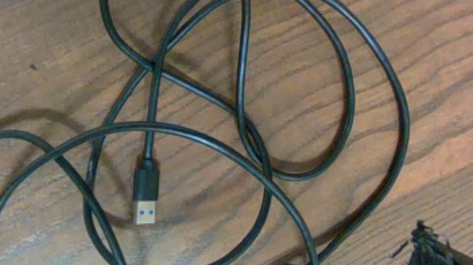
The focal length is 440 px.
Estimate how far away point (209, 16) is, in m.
0.260
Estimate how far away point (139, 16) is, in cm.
25.5
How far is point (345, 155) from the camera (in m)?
0.262
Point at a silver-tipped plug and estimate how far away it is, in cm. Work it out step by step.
Pixel: (147, 195)
Edge pixels: (146, 158), (146, 223)
Apparent size = 223 - 158 = 65 px
Physical size ≈ 3.7 cm
Distance = focal length × physical size / apparent size = 440 × 3.7 / 65 = 25.0 cm
